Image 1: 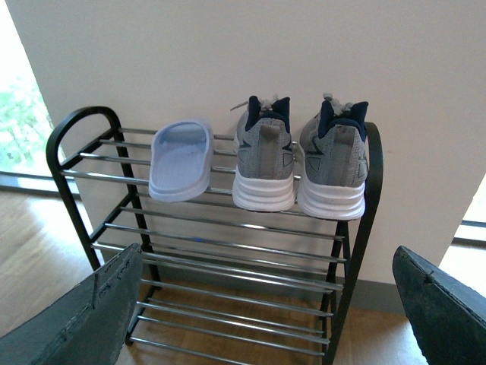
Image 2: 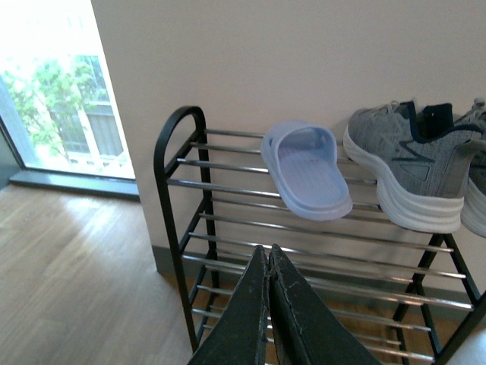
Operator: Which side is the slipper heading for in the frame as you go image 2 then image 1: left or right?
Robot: Left.
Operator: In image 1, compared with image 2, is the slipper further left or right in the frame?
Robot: Left.
